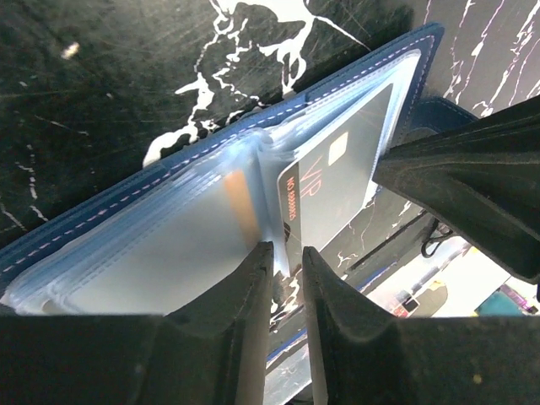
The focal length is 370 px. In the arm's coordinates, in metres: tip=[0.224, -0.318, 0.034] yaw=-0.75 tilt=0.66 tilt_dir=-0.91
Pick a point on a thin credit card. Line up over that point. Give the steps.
Thin credit card: at (323, 181)
Spot straight below the gripper: (285, 249)
Error right in the picture ≈ 0.018 m
Error up in the picture ≈ 0.029 m
Picture right, in the arm's axes = (cos(yaw), sin(yaw)) = (cos(-0.75), sin(-0.75)) = (0.732, -0.682)
Picture up, in the arm's axes = (-sin(yaw), cos(yaw)) = (0.682, 0.732)
Move = error right × picture right + error up × picture up = 0.018 × (0.732, -0.682) + 0.029 × (0.682, 0.732) = (0.033, 0.009) m
Goal = tip + move = (0.224, -0.318) + (0.033, 0.009) = (0.257, -0.309) m
Distance to move = √(0.033² + 0.009²) = 0.034 m
Lined up before the move (within 0.02 m)? 0.034 ≥ 0.02, so no
